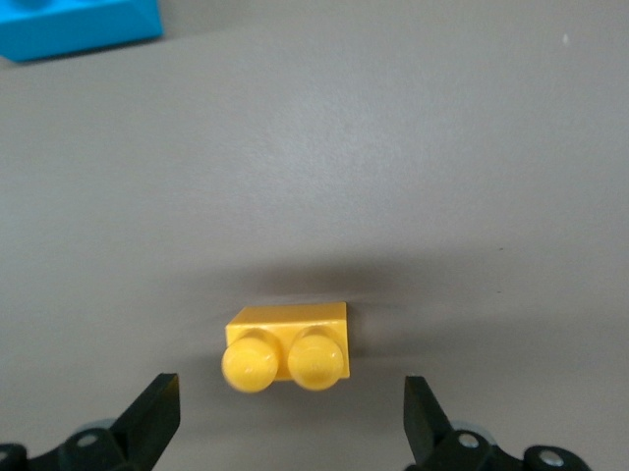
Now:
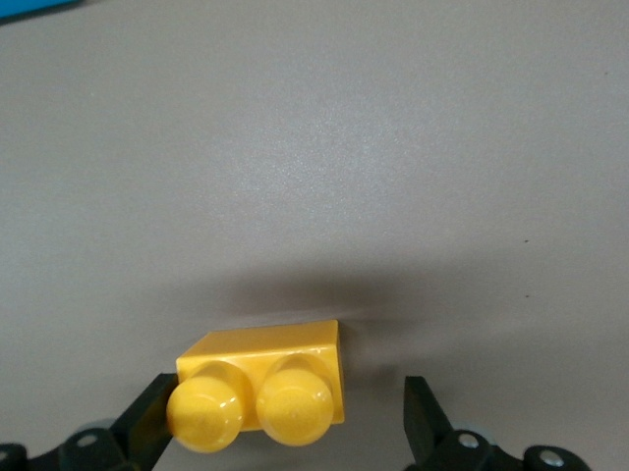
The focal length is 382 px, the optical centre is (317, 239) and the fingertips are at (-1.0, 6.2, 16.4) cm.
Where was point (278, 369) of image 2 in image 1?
[303, 335]
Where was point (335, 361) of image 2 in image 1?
[345, 331]
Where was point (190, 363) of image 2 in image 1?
[236, 329]
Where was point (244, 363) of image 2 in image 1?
[277, 330]
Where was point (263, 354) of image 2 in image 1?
[291, 325]
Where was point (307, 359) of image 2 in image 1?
[324, 329]
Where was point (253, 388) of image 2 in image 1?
[284, 348]
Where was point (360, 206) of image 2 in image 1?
[372, 212]
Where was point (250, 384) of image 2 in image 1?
[282, 345]
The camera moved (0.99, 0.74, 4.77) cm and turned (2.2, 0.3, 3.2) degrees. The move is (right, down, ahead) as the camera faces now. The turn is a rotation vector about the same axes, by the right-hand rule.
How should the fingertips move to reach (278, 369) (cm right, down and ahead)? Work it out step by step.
In image 1: (303, 335)
Lens distortion: small
With the camera's turn undone = (303, 335) rotated by (-2.2, -0.3, -3.2) degrees = (307, 351)
Shift in x = 307 - 278 = 29 px
Pixels from centre = 307 - 317 = -10 px
Depth = (focal length × move right - pixels from centre × move ahead) / shift = (382 × 0.99 - (-10) × 4.77) / 29 = (378.18 - (-47.7)) / 29 = 425.88 / 29 = 14.7 cm
Right of the camera = (x - centre x) × depth / focal length = (278 - 317) × 14.7 / 382 = -1.5 cm
Down from the camera = (y - centre y) × depth / focal length = (369 - 239) × 14.7 / 382 = 5.0 cm
Offset = (right, down, depth) - fingertips = (-1.5, 5.0, 14.7) - (-1.0, 6.2, 16.4) = (-0.5, -1.2, -1.7) cm
If I closed now, would that point be between the fingertips? maybe
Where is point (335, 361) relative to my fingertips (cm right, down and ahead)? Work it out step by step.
In image 1: (345, 331)
Lens distortion: small
With the camera's turn undone = (345, 331) rotated by (-2.2, -0.3, -3.2) degrees = (349, 345)
Shift in y = 345 - 361 = -16 px
Pixels from centre = 345 - 239 = 106 px
Depth = (focal length × move down - pixels from centre × move ahead) / shift = (382 × 0.74 - 106 × 4.77) / (-16) = (282.68 - 505.62) / (-16) = -222.94 / (-16) = 13.9 cm
Right of the camera = (x - centre x) × depth / focal length = (335 - 317) × 13.9 / 382 = 0.7 cm
Down from the camera = (y - centre y) × depth / focal length = (361 - 239) × 13.9 / 382 = 4.4 cm
Offset = (right, down, depth) - fingertips = (0.7, 4.4, 13.9) - (-1.0, 6.2, 16.4) = (1.7, -1.8, -2.5) cm
If I closed now, would that point be between the fingertips? no
